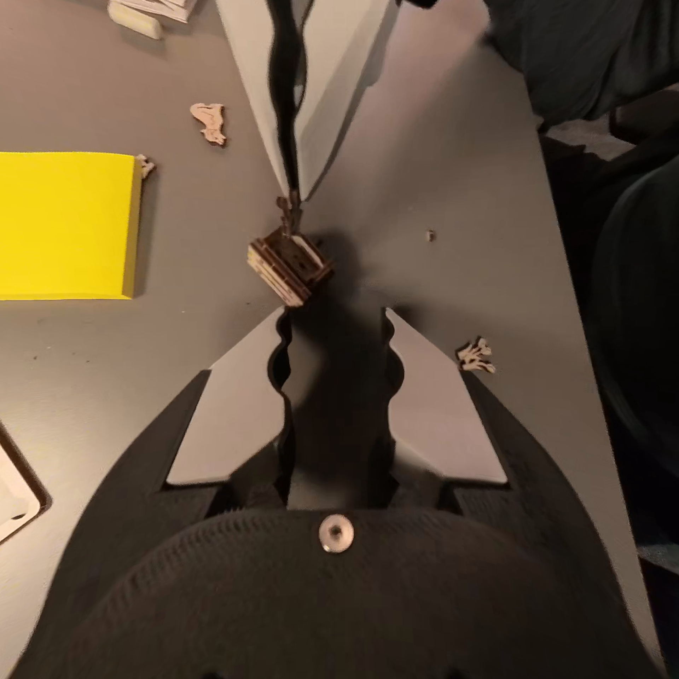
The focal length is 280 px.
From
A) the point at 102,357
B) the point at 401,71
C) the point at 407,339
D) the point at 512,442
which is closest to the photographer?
the point at 512,442

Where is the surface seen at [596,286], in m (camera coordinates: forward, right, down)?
(0.250, 0.226, -0.046)

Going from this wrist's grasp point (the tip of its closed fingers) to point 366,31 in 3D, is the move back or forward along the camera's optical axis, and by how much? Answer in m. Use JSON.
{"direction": "back", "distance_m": 0.068}

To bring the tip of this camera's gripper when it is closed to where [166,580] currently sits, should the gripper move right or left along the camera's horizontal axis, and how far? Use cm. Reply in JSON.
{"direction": "left", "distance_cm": 2.7}

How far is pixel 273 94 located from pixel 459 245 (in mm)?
128

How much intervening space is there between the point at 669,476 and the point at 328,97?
38.2cm

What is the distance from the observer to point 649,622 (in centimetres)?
14.4

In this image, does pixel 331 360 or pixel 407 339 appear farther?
pixel 331 360

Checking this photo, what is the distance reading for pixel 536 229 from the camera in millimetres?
187

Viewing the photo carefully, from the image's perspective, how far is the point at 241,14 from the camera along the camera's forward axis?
9.2cm

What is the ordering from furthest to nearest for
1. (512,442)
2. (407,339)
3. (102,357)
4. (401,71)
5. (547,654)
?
1. (401,71)
2. (102,357)
3. (407,339)
4. (512,442)
5. (547,654)

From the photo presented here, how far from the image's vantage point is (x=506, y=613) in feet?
0.136

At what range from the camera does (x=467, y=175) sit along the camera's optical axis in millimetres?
190

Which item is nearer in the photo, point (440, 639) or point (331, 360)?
point (440, 639)

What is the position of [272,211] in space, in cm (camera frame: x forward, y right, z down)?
(16.6, -3.9, -7.5)

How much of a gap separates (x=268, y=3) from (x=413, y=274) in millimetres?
123

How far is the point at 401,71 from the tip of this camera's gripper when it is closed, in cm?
18.7

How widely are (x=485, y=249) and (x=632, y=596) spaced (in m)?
0.199

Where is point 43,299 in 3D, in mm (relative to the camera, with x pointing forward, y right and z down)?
(137, -142, -19)

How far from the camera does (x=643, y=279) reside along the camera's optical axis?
0.702 ft

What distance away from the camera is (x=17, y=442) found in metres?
0.126

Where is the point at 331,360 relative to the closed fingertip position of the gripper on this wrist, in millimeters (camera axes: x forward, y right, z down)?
(0, -5, 26)

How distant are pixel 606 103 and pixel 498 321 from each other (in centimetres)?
23.9

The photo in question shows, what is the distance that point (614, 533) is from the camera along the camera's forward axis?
15.1 centimetres

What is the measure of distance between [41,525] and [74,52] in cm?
25.8

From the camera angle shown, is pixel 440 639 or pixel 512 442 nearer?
pixel 440 639

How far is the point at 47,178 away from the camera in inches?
5.69
